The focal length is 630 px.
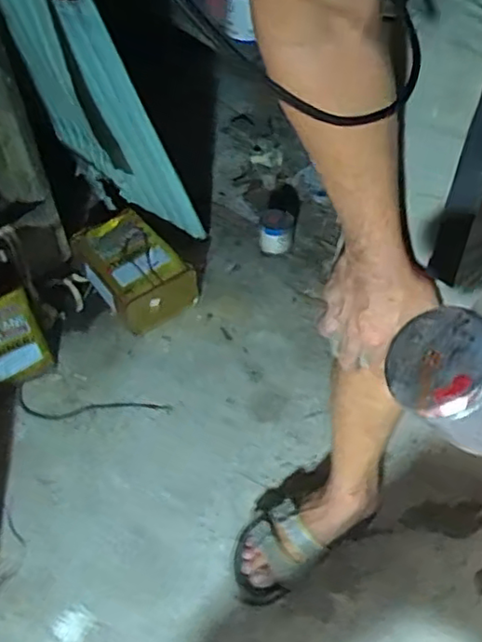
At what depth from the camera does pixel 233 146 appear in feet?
5.384

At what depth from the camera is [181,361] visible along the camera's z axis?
124.7 cm

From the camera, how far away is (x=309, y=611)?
95.9 cm

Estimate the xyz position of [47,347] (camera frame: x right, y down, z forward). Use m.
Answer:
(-0.374, 0.051, 1.195)

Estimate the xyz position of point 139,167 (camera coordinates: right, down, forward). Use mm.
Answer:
(-210, -316, 1268)

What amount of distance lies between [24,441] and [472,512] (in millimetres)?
765

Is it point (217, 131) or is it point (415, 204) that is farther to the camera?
point (217, 131)

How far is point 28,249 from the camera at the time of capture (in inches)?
49.34

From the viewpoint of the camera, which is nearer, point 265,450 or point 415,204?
point 415,204

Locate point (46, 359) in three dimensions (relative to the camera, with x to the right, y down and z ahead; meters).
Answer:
(-0.374, 0.074, 1.189)

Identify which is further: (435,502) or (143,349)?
(143,349)

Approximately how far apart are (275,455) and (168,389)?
24.8cm

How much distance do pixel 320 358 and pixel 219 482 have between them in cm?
29.5

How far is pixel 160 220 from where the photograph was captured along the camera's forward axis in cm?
144.1

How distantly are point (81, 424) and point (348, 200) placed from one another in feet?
2.620

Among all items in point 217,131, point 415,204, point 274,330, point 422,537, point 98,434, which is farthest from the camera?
point 217,131

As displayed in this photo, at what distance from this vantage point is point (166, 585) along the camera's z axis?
98.7 centimetres

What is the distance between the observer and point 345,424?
0.805m

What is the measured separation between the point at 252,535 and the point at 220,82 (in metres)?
1.301

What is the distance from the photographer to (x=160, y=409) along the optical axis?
118.7 centimetres

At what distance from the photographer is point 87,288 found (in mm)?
1338

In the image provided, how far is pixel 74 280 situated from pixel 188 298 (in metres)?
0.255

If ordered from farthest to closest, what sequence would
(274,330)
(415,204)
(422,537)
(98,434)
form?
(274,330) → (98,434) → (422,537) → (415,204)
